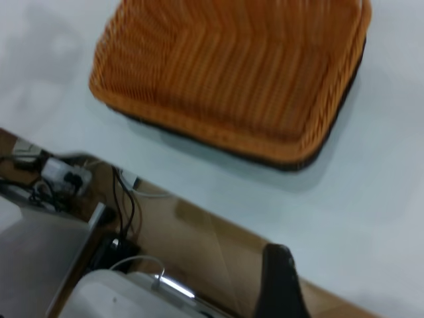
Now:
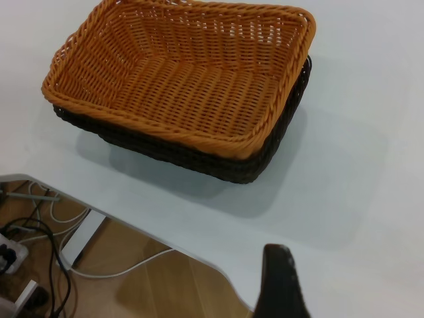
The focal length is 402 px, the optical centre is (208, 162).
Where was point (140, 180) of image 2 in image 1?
[191, 158]
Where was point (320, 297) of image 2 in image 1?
[367, 273]
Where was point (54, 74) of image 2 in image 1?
[98, 69]
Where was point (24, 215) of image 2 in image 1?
hidden
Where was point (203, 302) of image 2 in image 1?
hidden
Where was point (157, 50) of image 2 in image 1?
[196, 18]
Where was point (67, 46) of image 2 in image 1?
[107, 35]
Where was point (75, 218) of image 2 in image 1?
hidden
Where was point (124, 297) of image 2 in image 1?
[182, 213]
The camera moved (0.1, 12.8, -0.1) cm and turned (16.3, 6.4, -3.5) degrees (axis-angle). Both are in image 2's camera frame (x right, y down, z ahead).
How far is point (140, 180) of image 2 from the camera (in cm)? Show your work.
Same point in image 1: (191, 158)
Lens distortion: small
With the camera's turn undone = (191, 158) rotated by (-16.3, -6.4, 3.5) degrees = (140, 273)
Parallax in y = 273 - 180 = 93 px
Pixels from centre = 273 - 162 = 111 px
Depth = (focal length * move down - pixels from centre * move ahead) / parallax = (402 * 12.8 - 111 * (-0.1)) / 93 = (5145.6 - (-11.1)) / 93 = 5156.7 / 93 = 55.4 cm
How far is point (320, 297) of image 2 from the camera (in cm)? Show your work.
Same point in image 1: (367, 273)
Lens distortion: small
With the camera's turn undone = (367, 273) rotated by (-16.3, -6.4, 3.5) degrees = (323, 413)
Parallax in y = 413 - 297 = 116 px
Pixels from centre = 413 - 162 = 251 px
Depth = (focal length * move down - pixels from centre * move ahead) / parallax = (402 * 12.8 - 251 * (-0.1)) / 116 = (5145.6 - (-25.1)) / 116 = 5170.7 / 116 = 44.6 cm
